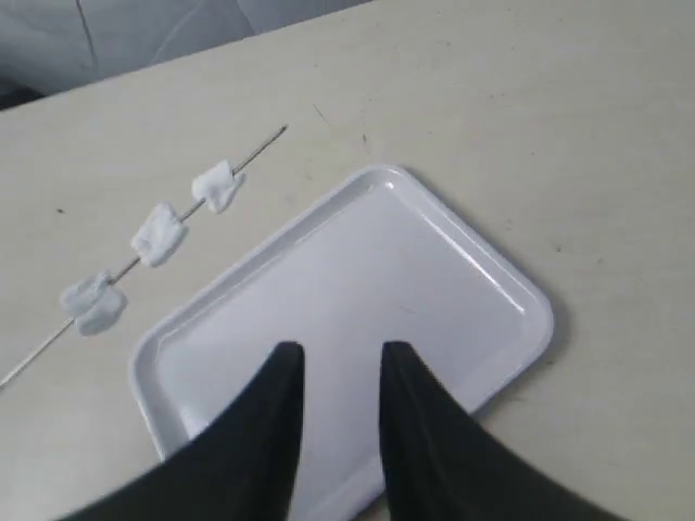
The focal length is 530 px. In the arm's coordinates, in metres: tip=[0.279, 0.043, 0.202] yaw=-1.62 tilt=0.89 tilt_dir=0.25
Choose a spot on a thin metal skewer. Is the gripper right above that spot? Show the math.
Thin metal skewer: at (268, 141)
Spot straight below the gripper: (466, 467)
Gap right in the image ≈ -0.158 m
Gap up in the image ≈ 0.285 m
Image right, in the arm's axes = (cos(yaw), sin(yaw)) = (cos(-1.62), sin(-1.62)) = (-0.049, -0.999)
Image up, in the arm's axes = (-sin(yaw), cos(yaw)) = (0.999, -0.049)
Move = gap right × image right + gap up × image up = -0.158 × (-0.049, -0.999) + 0.285 × (0.999, -0.049) = (0.292, 0.144) m
Goal = tip + move = (0.279, 0.043) + (0.292, 0.144) = (0.571, 0.187) m
Distance to move = √(0.292² + 0.144²) = 0.326 m
Lined up (within 0.02 m)? 0.326 ≥ 0.02, so no
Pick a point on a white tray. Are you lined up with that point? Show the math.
White tray: at (377, 265)
Spot straight below the gripper: (466, 467)
Gap right in the image ≈ -0.053 m
Gap up in the image ≈ 0.138 m
Image right, in the arm's axes = (cos(yaw), sin(yaw)) = (cos(-1.62), sin(-1.62)) = (-0.049, -0.999)
Image up, in the arm's axes = (-sin(yaw), cos(yaw)) = (0.999, -0.049)
Move = gap right × image right + gap up × image up = -0.053 × (-0.049, -0.999) + 0.138 × (0.999, -0.049) = (0.140, 0.046) m
Goal = tip + move = (0.279, 0.043) + (0.140, 0.046) = (0.419, 0.089) m
Distance to move = √(0.140² + 0.046²) = 0.147 m
Lined up (within 0.02 m)? 0.147 ≥ 0.02, so no
